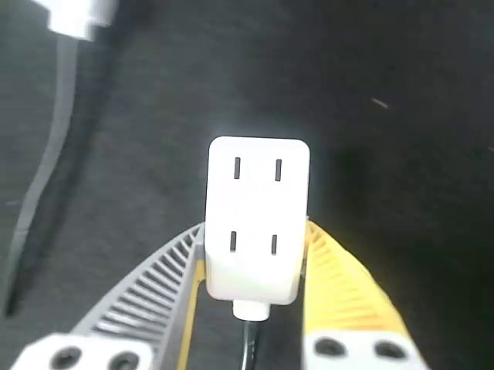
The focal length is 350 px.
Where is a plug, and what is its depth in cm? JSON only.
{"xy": [258, 176], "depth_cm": 10.8}
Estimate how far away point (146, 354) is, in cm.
7.0
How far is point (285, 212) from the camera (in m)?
0.107
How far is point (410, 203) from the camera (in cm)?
12.7
